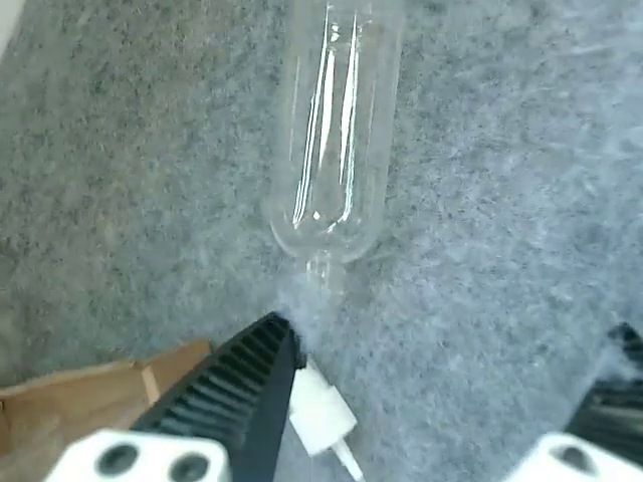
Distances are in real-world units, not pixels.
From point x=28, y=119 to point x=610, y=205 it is 26.4 cm.
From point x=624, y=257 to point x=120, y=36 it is 22.5 cm.
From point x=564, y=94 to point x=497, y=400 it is 10.8 cm.
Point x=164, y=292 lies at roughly 21.1 cm from the camera.
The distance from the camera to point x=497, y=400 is 16.4 cm.
